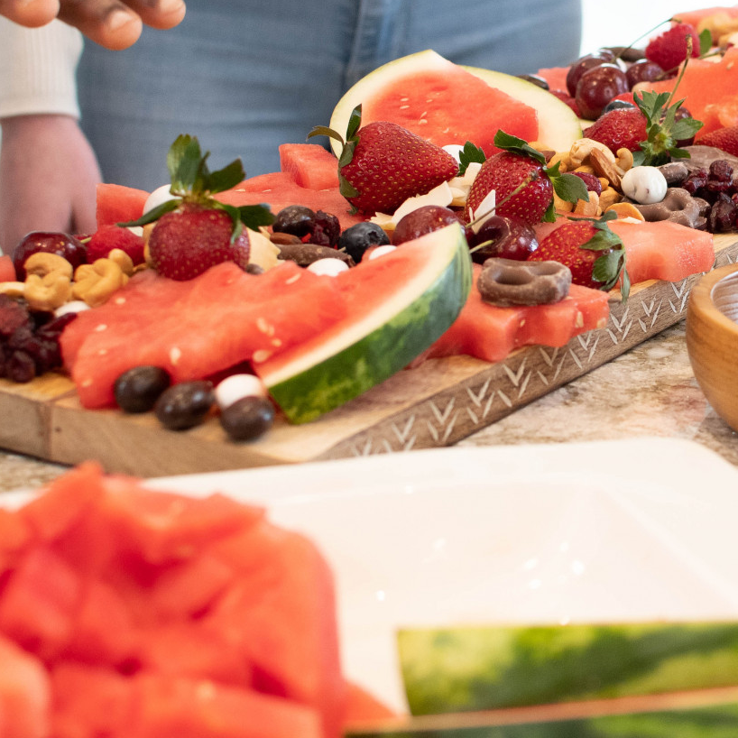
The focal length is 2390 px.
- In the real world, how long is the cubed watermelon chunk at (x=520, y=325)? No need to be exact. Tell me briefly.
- It comes to about 68 mm.
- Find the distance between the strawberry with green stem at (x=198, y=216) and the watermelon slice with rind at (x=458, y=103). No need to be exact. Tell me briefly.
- Estimated: 227 mm.
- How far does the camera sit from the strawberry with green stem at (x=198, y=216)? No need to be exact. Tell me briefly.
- Close to 881 mm.
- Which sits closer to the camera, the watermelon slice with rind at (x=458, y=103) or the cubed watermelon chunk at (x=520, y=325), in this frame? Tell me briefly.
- The nearer one is the cubed watermelon chunk.
